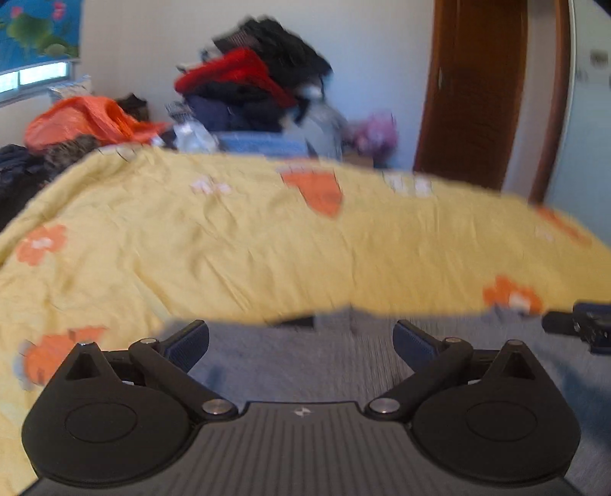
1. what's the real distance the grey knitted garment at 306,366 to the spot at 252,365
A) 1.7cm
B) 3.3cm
B
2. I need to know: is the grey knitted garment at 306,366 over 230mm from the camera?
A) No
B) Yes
A
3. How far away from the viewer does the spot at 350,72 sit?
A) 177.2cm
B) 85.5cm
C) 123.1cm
A
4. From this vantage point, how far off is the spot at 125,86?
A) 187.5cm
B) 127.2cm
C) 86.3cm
A
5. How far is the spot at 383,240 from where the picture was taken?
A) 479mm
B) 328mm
B
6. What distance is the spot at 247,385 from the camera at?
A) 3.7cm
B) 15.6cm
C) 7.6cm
B
